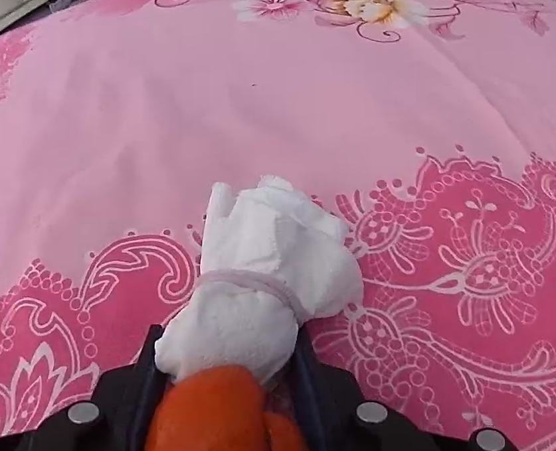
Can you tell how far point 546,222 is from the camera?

~14.4cm

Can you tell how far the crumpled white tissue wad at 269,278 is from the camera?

~10.8cm

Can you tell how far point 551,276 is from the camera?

~12.8cm

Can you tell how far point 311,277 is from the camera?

~11.4cm

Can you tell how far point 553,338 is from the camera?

~11.4cm

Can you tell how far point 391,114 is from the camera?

~19.0cm

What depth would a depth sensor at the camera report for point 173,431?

~7.2cm

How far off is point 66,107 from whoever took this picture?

~21.8cm

